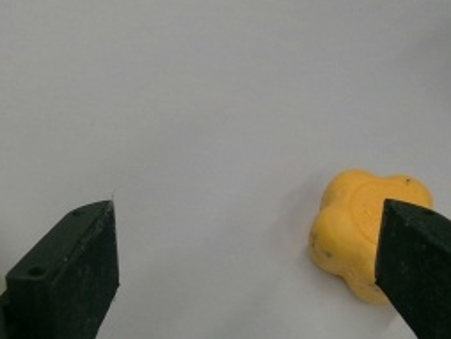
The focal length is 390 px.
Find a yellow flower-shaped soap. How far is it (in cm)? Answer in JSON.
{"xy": [345, 233], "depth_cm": 17.1}
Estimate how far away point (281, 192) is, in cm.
22.3
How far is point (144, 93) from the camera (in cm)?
26.8
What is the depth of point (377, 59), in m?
0.296
